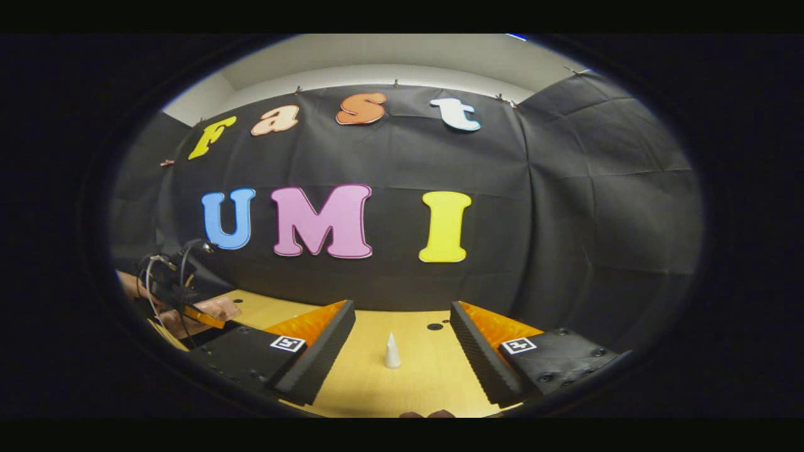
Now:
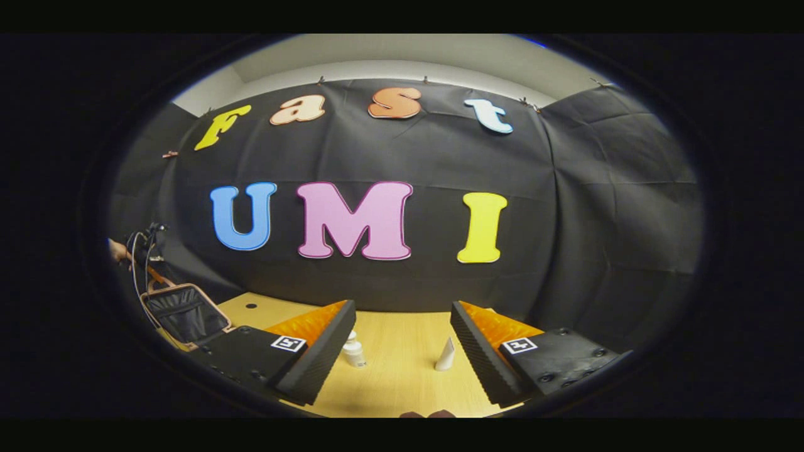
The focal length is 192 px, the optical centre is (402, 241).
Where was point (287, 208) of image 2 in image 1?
[264, 211]
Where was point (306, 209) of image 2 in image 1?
[278, 211]
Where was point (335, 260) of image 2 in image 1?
[305, 258]
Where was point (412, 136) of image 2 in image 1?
[375, 140]
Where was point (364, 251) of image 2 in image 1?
[329, 249]
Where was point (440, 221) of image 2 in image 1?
[399, 221]
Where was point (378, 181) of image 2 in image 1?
[340, 184]
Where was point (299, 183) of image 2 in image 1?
[273, 188]
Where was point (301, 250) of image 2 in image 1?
[276, 248]
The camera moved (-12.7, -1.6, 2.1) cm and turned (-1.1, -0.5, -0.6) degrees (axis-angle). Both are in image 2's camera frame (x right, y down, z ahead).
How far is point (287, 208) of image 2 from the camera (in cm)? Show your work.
Same point in image 1: (264, 211)
Lens distortion: too large to triangulate
Depth ≈ 56.6 cm
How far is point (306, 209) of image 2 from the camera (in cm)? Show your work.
Same point in image 1: (278, 211)
Lens distortion: too large to triangulate
Depth ≈ 57.2 cm
